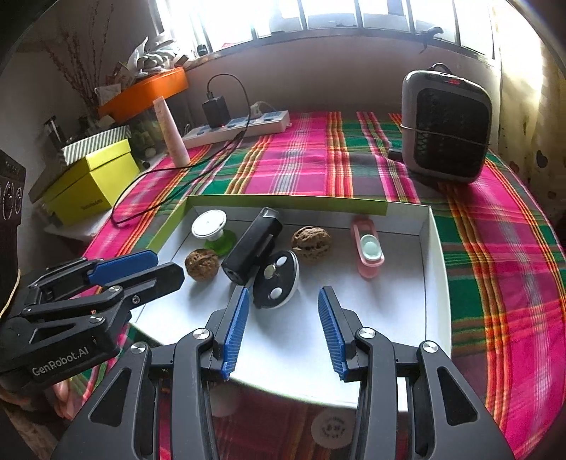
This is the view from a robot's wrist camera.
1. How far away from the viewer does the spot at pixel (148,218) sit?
280 millimeters
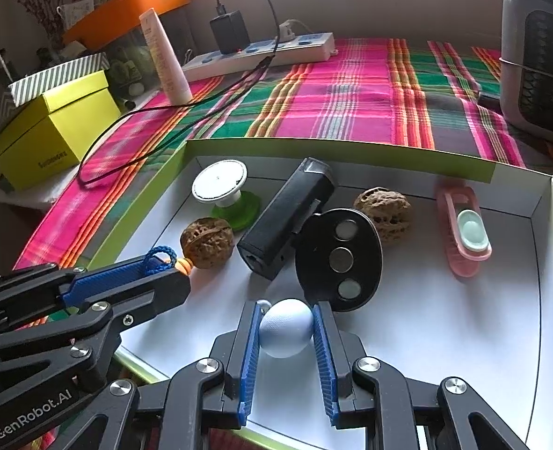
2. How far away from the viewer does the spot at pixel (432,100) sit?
220 millimeters
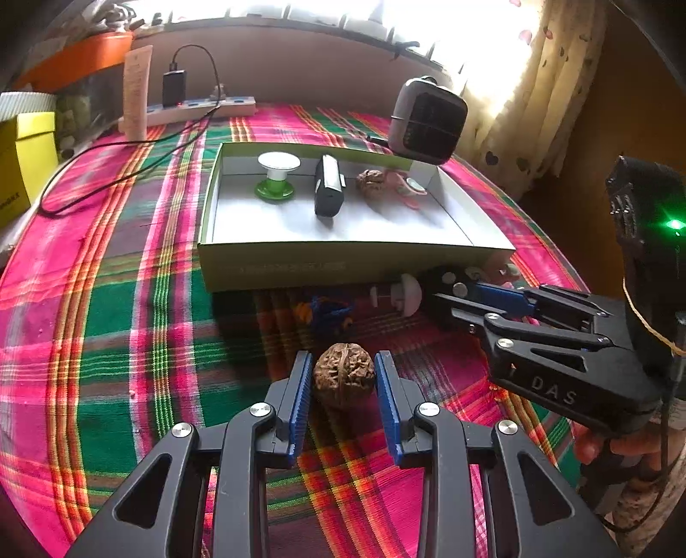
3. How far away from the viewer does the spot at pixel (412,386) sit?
92 millimeters
